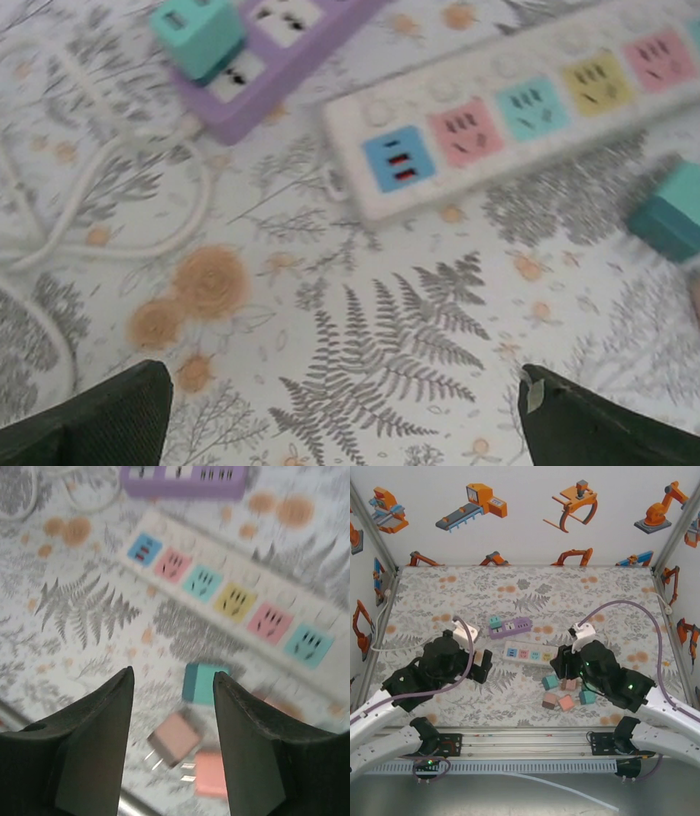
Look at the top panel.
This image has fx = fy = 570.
### Camera-to-white socket strip at [560, 93] range?
The depth is 33.1 cm.

### What's the distance between the gripper's fingertips and the teal plug at [202, 25]?
The fingertips are 22.9 cm from the teal plug at [202, 25].

### Report the distance the purple socket strip at [307, 6] lies ahead of the fingertips along the gripper's heading.
27.8 cm from the fingertips.

### how far left-right is the purple socket strip at [307, 6] relative to the hand
Something like 2.3 cm left.

